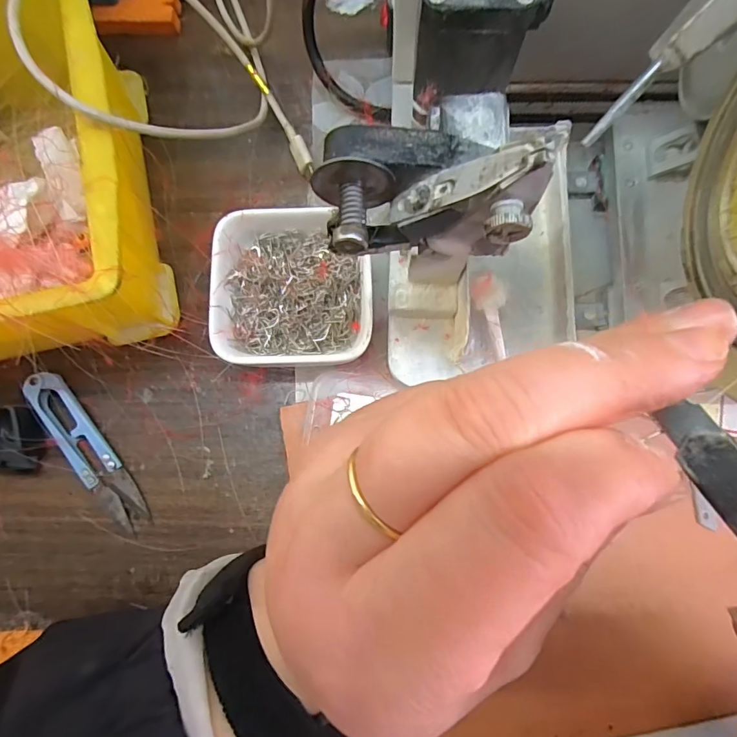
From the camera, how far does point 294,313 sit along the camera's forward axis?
0.238 meters

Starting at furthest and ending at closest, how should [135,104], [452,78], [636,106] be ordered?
[135,104]
[636,106]
[452,78]

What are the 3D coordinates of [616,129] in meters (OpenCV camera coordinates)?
(0.125, -0.120, 0.224)

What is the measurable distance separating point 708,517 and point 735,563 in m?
0.024

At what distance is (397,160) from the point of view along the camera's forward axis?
12.1 cm

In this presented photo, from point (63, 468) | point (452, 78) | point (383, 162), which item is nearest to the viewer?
point (383, 162)

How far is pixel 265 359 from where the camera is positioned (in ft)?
0.740

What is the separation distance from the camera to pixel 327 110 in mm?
274

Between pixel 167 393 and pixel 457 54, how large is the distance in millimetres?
216

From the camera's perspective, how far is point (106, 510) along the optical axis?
0.239 metres

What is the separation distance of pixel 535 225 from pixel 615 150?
0.050m

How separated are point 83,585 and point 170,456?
0.079 m

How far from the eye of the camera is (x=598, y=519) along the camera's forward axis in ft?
0.222

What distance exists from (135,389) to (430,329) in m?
0.167

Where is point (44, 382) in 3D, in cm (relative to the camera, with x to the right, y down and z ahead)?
(-17.9, 0.8, 24.6)

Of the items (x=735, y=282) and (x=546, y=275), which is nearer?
(x=735, y=282)

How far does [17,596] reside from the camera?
9.20 inches

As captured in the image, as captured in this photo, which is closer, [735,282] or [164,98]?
[735,282]

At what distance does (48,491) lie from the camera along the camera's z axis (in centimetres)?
24.3

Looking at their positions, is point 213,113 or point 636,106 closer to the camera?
point 636,106

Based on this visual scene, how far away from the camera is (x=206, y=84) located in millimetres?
283

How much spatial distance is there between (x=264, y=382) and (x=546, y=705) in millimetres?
216

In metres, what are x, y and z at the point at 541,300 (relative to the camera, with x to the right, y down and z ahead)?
(0.088, -0.035, 0.228)
